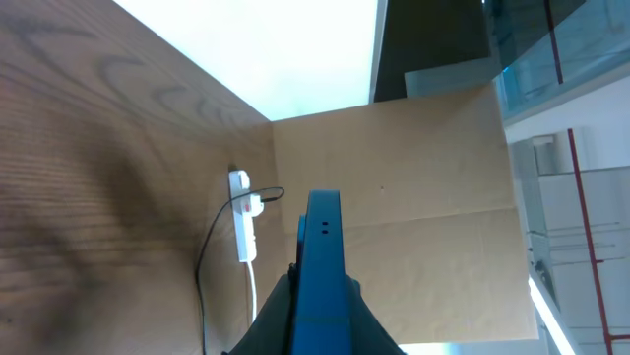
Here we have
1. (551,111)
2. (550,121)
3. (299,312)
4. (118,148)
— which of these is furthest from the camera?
(550,121)

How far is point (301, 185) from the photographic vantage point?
1134 mm

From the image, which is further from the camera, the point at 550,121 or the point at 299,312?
the point at 550,121

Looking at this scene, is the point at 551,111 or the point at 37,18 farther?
the point at 551,111

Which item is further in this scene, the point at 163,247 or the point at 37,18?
the point at 163,247

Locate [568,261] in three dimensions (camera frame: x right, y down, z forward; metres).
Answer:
(2.120, 0.708, 2.668)

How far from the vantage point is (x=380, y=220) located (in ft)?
3.527

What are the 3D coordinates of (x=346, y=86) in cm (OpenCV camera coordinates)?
(8.1, -25.0, 87.5)

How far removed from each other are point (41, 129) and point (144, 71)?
202 mm

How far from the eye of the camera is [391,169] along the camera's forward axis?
3.535 feet

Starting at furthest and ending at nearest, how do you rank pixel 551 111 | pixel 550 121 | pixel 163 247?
pixel 550 121, pixel 551 111, pixel 163 247

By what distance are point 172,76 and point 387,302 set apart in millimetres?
910

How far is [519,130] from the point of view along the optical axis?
2.778 metres

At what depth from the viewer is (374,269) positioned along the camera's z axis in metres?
1.069

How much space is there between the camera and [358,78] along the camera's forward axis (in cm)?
82.6

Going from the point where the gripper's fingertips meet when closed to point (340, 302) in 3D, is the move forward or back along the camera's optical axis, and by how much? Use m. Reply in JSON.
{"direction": "back", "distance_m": 0.022}

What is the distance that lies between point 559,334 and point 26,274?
3440mm

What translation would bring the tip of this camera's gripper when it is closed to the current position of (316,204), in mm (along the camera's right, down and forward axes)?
(1, -24, 18)

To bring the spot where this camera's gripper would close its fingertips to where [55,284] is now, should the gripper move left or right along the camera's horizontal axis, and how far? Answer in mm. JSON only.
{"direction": "left", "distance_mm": 241}

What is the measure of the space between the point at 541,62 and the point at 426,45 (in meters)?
1.197

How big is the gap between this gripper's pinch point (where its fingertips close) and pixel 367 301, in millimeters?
1056

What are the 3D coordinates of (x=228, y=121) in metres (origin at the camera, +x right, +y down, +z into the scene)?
(-0.212, -0.134, 0.768)

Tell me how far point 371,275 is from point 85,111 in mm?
932

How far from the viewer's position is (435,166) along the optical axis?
1048mm

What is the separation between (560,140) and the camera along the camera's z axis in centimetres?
280.6

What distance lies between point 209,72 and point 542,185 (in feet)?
9.986

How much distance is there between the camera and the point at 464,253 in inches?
40.05
